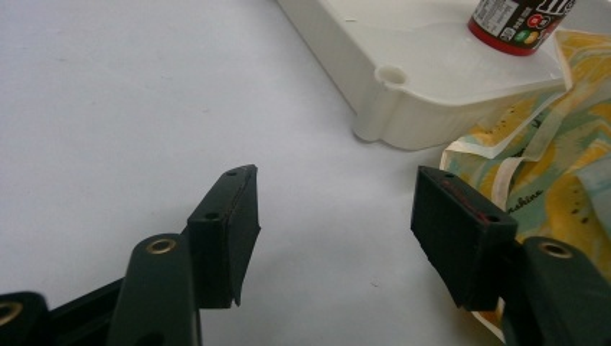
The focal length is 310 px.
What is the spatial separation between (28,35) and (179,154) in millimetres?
120

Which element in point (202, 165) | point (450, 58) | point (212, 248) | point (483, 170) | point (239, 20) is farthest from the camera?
point (450, 58)

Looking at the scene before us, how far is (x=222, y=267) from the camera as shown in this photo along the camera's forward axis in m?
0.07

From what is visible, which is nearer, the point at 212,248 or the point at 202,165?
the point at 212,248

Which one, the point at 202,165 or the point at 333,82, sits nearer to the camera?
the point at 202,165

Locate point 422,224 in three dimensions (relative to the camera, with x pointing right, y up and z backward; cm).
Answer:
(3.5, -1.5, -9.3)

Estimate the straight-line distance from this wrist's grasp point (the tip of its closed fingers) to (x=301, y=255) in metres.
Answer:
0.03

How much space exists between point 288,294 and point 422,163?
10.1 centimetres

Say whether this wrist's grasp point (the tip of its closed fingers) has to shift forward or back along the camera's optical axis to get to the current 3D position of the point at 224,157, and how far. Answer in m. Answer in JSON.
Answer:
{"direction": "forward", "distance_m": 0.032}

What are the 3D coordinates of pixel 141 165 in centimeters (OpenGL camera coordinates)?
(-7.1, 0.4, -13.5)

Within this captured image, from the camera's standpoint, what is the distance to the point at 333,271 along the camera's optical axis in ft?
0.40

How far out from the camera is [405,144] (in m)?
0.16

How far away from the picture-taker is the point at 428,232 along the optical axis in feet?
0.29

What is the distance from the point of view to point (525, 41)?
0.26 meters

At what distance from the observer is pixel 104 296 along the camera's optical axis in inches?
2.39

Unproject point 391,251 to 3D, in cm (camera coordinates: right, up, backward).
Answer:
(3.6, -3.3, -13.1)

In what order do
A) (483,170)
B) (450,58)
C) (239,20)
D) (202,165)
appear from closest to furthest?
(483,170), (202,165), (239,20), (450,58)

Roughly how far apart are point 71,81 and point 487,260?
0.19 m

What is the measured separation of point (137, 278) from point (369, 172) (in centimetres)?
12.0

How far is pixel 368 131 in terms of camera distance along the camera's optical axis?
0.16 m

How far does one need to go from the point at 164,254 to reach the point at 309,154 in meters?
0.10

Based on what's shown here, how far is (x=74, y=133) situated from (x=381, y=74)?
14.1cm

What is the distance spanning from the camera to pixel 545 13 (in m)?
0.24

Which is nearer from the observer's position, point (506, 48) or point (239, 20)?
point (239, 20)

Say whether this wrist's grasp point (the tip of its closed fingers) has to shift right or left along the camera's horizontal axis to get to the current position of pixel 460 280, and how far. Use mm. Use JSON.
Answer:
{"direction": "right", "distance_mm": 27}

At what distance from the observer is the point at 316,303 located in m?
0.11

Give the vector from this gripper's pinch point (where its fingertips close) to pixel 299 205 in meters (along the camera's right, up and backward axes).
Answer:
(-0.013, -0.006, -0.023)
